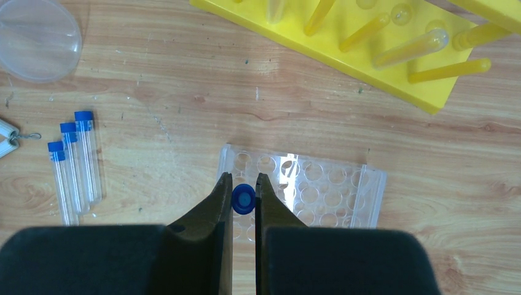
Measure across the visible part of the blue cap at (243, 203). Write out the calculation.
True span ≈ 1.4 cm
Edges: (243, 184), (243, 214)
Span in the image = 214 − 184 = 30 px
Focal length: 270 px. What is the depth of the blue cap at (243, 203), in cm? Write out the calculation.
Depth = focal length × true span / span in the image = 270 × 1.4 / 30 = 12.6 cm
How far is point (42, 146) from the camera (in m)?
0.237
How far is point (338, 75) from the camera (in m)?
0.232
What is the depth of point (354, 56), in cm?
21.7
